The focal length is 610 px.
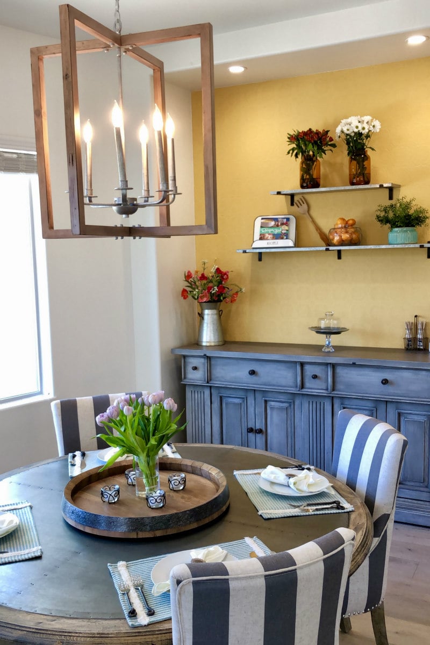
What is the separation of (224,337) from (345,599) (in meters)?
2.52

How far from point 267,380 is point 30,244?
163cm

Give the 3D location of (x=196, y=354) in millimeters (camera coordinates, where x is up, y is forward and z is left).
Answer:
(-205, 3918, 119)

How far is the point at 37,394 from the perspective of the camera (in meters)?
3.66

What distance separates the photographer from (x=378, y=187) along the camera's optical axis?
3621 mm

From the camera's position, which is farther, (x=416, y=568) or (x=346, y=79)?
(x=346, y=79)

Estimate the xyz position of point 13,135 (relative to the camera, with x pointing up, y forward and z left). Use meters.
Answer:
(1.03, 3.38, 1.12)

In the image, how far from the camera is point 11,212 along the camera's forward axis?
3496 mm

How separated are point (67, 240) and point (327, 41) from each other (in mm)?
1875

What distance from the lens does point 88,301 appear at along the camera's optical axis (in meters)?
3.86

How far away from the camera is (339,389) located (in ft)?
11.5

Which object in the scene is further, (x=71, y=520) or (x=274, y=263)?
(x=274, y=263)

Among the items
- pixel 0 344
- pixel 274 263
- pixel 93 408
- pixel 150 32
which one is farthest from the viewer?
pixel 274 263

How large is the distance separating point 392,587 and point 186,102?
3285 mm

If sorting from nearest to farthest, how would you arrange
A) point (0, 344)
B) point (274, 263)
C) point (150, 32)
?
1. point (150, 32)
2. point (0, 344)
3. point (274, 263)

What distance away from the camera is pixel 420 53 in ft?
11.6

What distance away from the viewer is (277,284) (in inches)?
164

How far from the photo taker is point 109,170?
13.0 ft

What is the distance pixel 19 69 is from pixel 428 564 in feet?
11.1

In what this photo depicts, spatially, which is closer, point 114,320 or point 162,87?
point 162,87

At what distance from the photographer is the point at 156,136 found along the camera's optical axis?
5.62 feet

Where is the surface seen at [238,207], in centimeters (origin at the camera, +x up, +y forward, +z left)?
(80, 423, -16)

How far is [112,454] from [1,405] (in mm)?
1391
